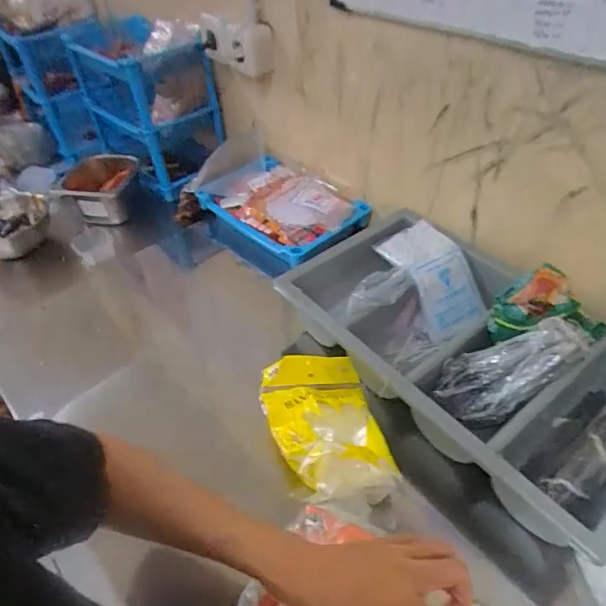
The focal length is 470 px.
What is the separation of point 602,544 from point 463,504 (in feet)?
0.60

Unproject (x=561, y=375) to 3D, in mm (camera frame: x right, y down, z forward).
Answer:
(303, 84, 555)

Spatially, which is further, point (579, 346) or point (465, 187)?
point (465, 187)

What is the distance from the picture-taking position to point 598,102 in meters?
0.54

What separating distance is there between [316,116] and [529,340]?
61.4 cm

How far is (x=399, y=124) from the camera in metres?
0.79

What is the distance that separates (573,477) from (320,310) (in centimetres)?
35.8

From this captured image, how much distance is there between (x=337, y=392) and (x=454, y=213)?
380 mm

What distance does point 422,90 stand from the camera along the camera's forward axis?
0.71m

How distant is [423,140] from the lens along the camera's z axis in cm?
77.7

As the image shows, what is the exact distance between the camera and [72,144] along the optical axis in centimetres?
119.3

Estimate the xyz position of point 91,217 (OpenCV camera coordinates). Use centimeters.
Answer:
(-46.6, -18.9, 104.7)

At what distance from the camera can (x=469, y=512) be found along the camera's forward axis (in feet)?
1.96

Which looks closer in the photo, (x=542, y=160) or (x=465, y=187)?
(x=542, y=160)

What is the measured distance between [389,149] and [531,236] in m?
0.29

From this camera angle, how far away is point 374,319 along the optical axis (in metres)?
0.68

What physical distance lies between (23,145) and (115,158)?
314 mm

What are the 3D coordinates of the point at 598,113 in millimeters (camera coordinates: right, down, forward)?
(343, -220, 550)

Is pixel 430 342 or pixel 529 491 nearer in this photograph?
pixel 529 491

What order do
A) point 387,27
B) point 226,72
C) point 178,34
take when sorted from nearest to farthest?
point 387,27 < point 178,34 < point 226,72

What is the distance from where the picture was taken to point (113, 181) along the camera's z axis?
1.09 m

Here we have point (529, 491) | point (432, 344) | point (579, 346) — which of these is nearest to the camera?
point (529, 491)

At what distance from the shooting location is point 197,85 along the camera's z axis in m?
0.91
